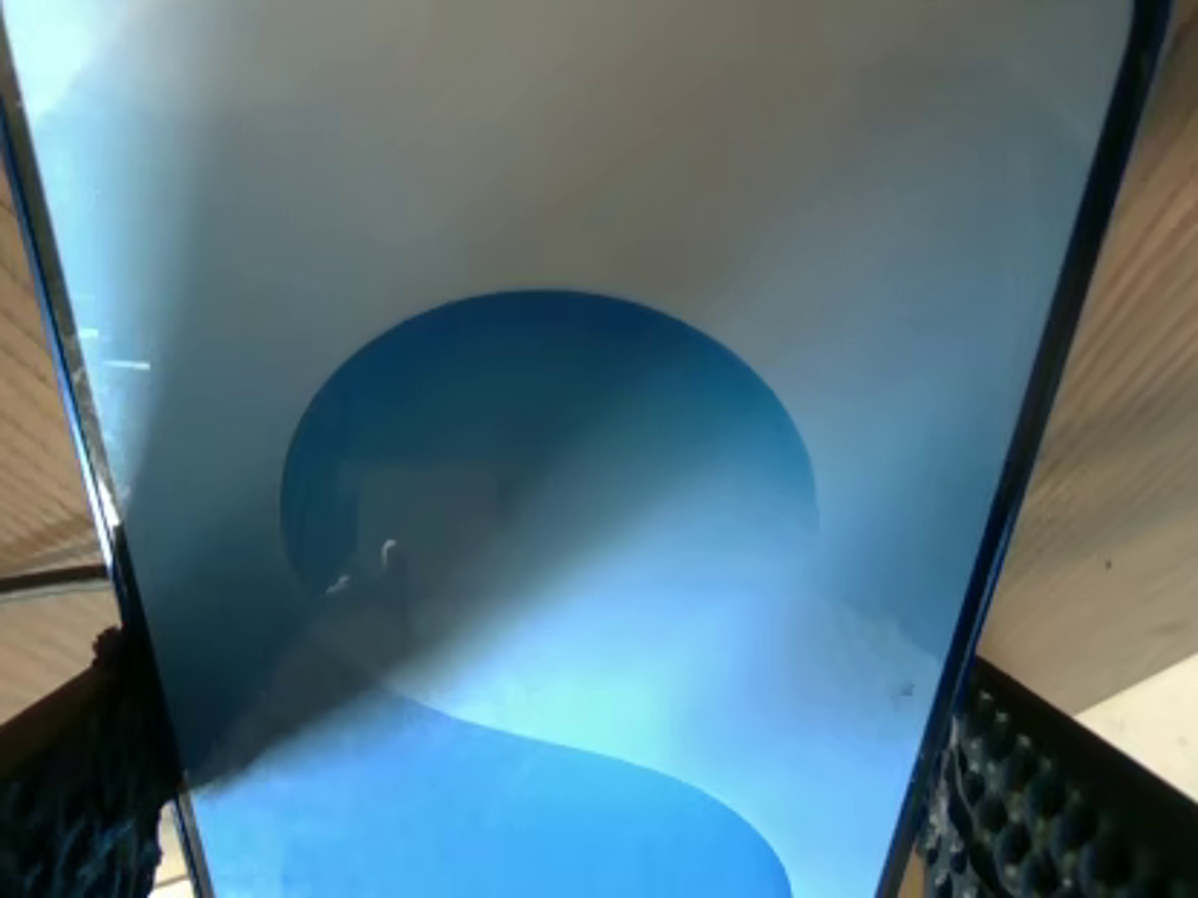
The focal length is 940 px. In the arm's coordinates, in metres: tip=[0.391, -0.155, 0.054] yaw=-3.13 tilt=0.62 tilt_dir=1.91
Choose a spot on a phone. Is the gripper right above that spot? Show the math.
Phone: pixel (564, 177)
Going straight down, the gripper lands at: (540, 711)
Error right in the picture ≈ 0.007 m
Error up in the picture ≈ 0.052 m
Picture right, in the arm's axes = (cos(yaw), sin(yaw)) = (cos(-3.13), sin(-3.13)) = (-1.000, -0.012)
Picture up, in the arm's axes = (-sin(yaw), cos(yaw)) = (0.012, -1.000)
Move = error right × picture right + error up × picture up = 0.007 × (-1.000, -0.012) + 0.052 × (0.012, -1.000) = (-0.006, -0.052) m
New position = tip + move = (0.391, -0.155) + (-0.006, -0.052) = (0.385, -0.207) m
Length of the move = √((-0.006)² + (-0.052)²) = 0.052 m
Lined up (within 0.02 m)? 0.052 ≥ 0.02, so no
